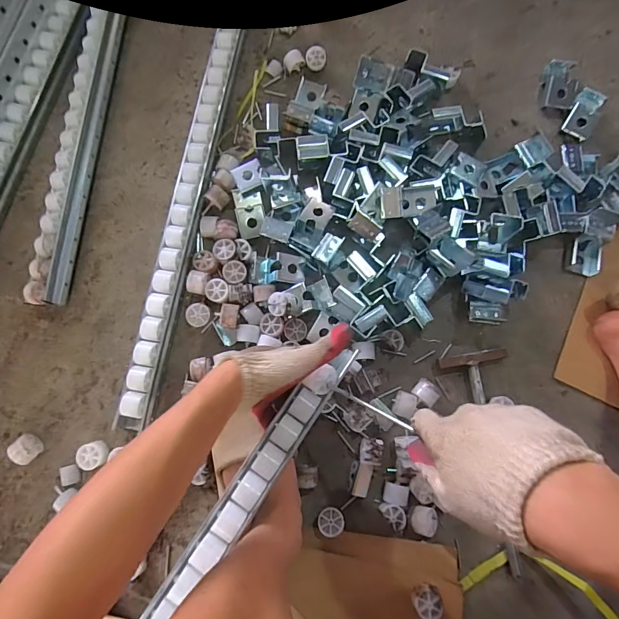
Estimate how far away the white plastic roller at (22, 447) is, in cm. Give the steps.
Edges: (11, 461), (38, 437)
True span ≈ 5.1 cm
Apparent span = √((38 - 11)² + (461 - 437)²) = 36 px
Focal length ≈ 390 px
Depth = focal length × true span / apparent span = 390 × 5.1 / 36 = 55.2 cm
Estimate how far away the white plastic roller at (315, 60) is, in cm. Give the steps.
Edges: (315, 45), (315, 72)
True span ≈ 4.8 cm
Apparent span = 72 - 45 = 27 px
Depth = focal length × true span / apparent span = 390 × 4.8 / 27 = 69.3 cm
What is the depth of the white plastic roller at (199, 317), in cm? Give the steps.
Edges: (184, 315), (210, 315)
True span ≈ 3.9 cm
Apparent span = 210 - 184 = 26 px
Depth = focal length × true span / apparent span = 390 × 3.9 / 26 = 58.5 cm
